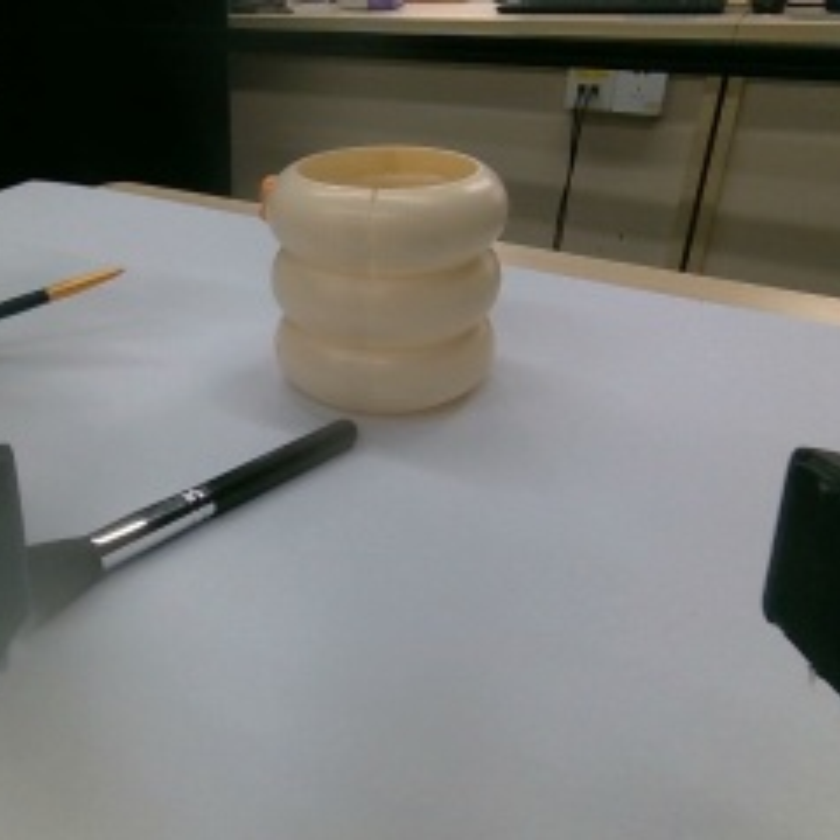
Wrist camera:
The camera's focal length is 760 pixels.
How wide should I open the fingers to get around the cream ribbed holder? Answer: Around 9.5 cm, I'd say.
Checking: how far is the flat black brush from my camera right now? Answer: Close to 27.2 cm.
What's the as-the-crow-flies distance from the flat black brush @ column 197, row 502 to the cream ribbed holder @ column 390, row 278? Answer: About 11.4 cm, straight-line.
